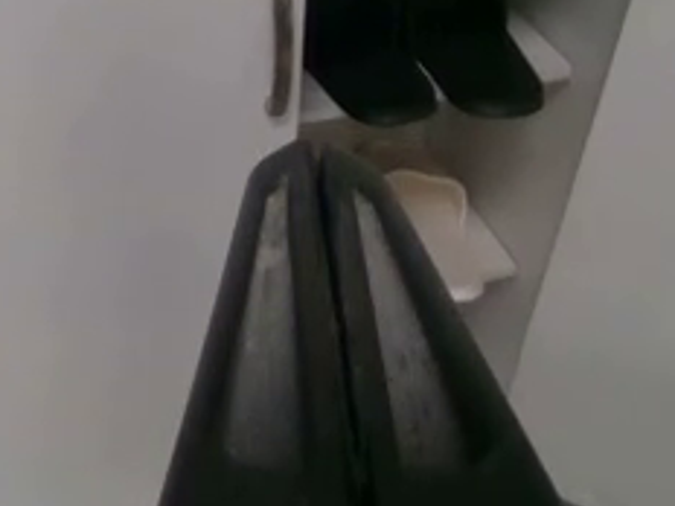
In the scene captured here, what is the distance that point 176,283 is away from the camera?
56.5 centimetres

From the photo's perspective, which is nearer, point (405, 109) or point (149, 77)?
point (149, 77)

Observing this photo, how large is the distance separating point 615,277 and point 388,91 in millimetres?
222

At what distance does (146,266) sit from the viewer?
54.4 centimetres

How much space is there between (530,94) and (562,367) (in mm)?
250

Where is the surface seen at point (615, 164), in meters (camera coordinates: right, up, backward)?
(0.179, 0.059, -0.641)

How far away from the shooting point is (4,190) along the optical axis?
468 millimetres

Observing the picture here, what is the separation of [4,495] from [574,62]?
0.486 m

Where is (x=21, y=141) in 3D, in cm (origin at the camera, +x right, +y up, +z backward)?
(-15.5, 5.5, -45.3)

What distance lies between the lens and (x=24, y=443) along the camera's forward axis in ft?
1.990

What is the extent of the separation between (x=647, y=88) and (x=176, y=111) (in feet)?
0.977

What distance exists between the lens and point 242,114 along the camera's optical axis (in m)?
0.500

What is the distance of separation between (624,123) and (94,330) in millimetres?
353

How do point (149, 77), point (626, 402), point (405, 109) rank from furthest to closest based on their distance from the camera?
point (626, 402), point (405, 109), point (149, 77)

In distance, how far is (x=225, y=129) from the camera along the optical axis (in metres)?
0.501

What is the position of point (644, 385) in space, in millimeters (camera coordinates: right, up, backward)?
(230, -99, -757)

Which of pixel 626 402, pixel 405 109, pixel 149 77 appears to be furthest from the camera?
pixel 626 402

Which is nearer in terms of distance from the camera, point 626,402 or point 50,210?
point 50,210

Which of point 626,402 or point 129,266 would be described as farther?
point 626,402

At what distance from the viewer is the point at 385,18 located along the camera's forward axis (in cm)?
67.7

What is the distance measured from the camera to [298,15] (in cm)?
47.3

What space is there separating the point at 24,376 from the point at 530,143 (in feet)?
1.331

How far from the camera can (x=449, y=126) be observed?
0.849m
